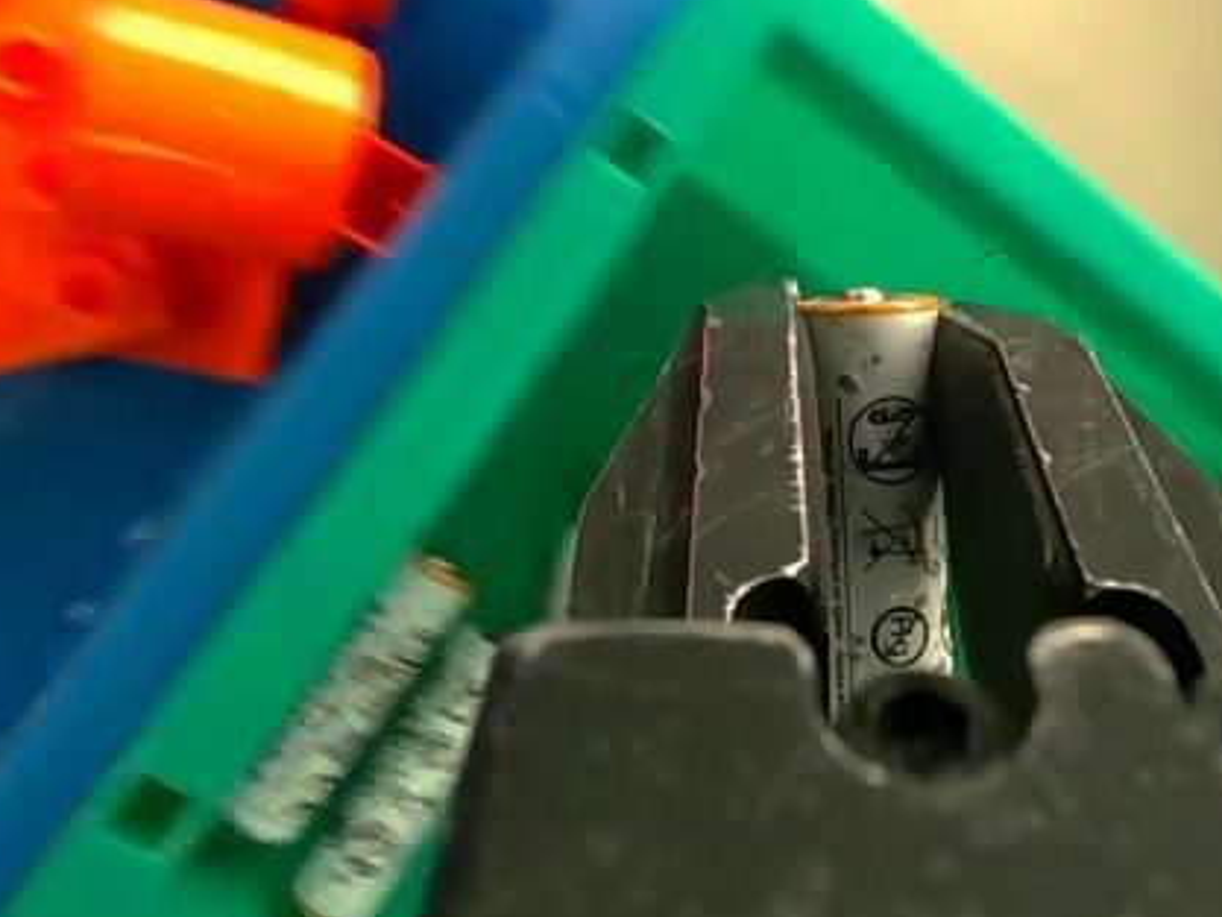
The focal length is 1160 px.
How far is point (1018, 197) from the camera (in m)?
0.17
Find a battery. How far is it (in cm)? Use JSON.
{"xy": [323, 742], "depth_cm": 16.6}
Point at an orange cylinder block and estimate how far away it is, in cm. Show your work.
Position in the image: (221, 115)
Opposite edges: (189, 239), (244, 11)
Apparent span = sqrt((244 - 189)^2 + (239 - 11)^2) = 235 px
Physical span: about 3.1 cm
Depth = focal length * physical span / apparent span = 1160 * 3.1 / 235 = 15.3 cm
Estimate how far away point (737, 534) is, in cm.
6.7
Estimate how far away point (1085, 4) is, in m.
0.22
